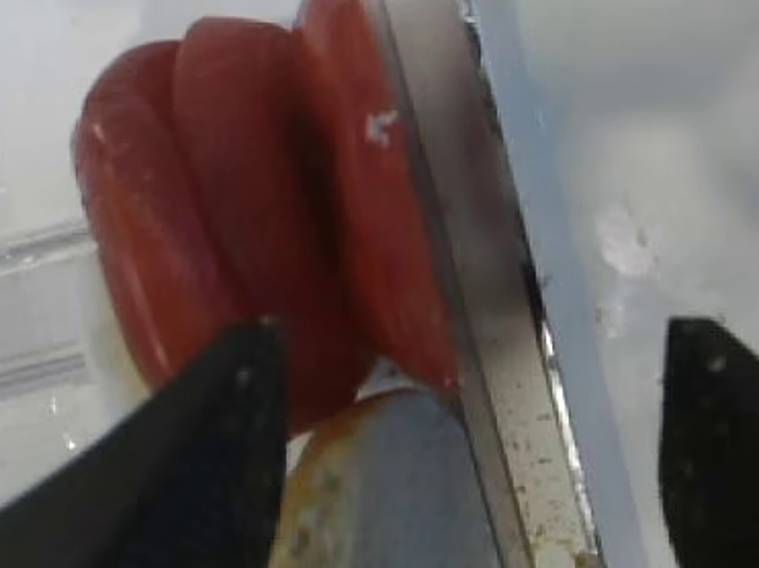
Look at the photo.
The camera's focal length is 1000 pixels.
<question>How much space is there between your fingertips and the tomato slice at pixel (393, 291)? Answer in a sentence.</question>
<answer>The Euclidean distance from the gripper fingertips to the tomato slice at pixel (393, 291) is 5.2 cm.</answer>
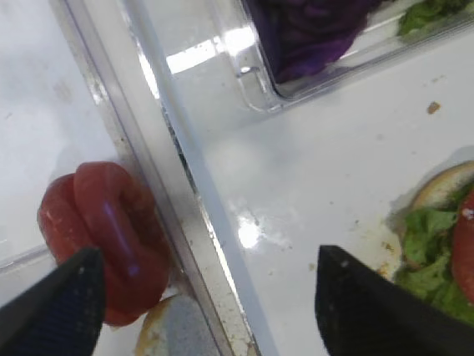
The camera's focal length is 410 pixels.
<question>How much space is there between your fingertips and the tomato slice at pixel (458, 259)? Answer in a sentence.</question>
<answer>The Euclidean distance from the gripper fingertips to the tomato slice at pixel (458, 259) is 15.8 cm.</answer>
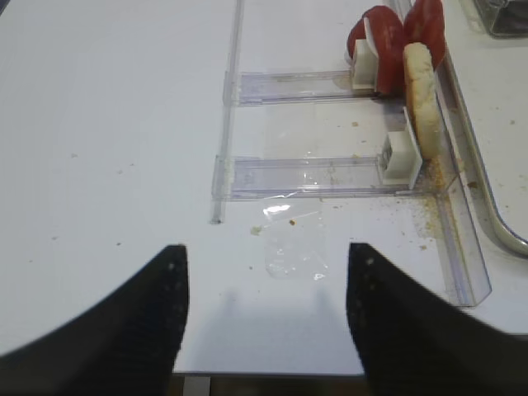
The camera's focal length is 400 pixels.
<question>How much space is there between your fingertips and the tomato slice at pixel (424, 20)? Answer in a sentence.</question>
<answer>The Euclidean distance from the gripper fingertips to the tomato slice at pixel (424, 20) is 30.0 cm.</answer>
